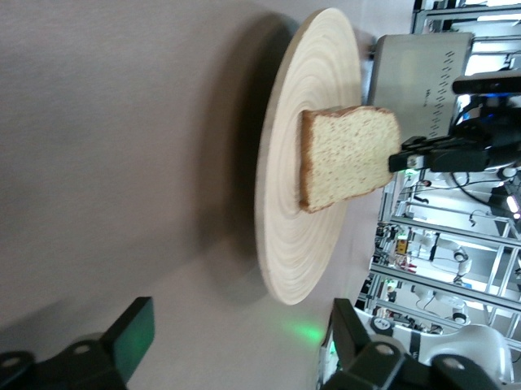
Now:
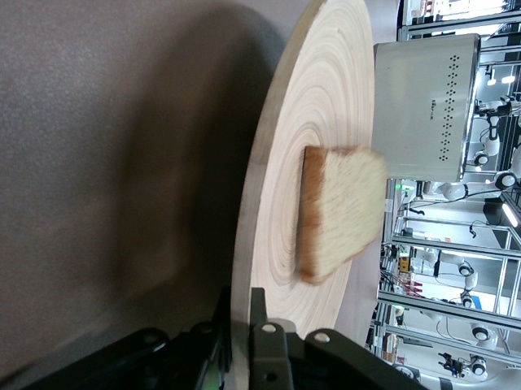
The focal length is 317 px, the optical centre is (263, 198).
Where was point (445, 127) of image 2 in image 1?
[436, 114]
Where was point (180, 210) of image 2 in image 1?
[232, 153]
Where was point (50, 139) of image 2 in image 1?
[183, 104]
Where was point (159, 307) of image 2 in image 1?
[217, 209]
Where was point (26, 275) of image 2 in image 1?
[169, 171]
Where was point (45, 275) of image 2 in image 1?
[176, 173]
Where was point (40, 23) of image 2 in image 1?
[185, 46]
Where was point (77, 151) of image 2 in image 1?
[192, 111]
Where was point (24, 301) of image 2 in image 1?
[168, 183]
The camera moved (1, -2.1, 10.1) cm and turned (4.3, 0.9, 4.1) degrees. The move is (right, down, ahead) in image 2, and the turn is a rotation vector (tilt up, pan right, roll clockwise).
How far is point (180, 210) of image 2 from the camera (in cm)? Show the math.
Match in image 1: (232, 153)
Lens distortion: small
Without the rotation = (232, 153) rotated by (-4.3, -0.9, -4.1) degrees = (225, 179)
Shift in x = 225 - 180 = 45 px
Pixels from centre = 225 - 263 = -38 px
Depth = (focal length · move right - pixels from centre · move ahead) / shift = (317 · 1 - (-38) · 10.1) / 45 = (317 - (-383.8)) / 45 = 700.8 / 45 = 15.6 cm
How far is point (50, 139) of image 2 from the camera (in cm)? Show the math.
Match in image 1: (183, 104)
Lens distortion: small
Without the rotation = (183, 104) rotated by (-4.3, -0.9, -4.1) degrees = (174, 135)
Shift in x = 174 - 50 = 124 px
Pixels from centre = 174 - 263 = -89 px
Depth = (focal length · move right - pixels from centre · move ahead) / shift = (317 · 1 - (-89) · 10.1) / 124 = (317 - (-898.9)) / 124 = 1215.9 / 124 = 9.8 cm
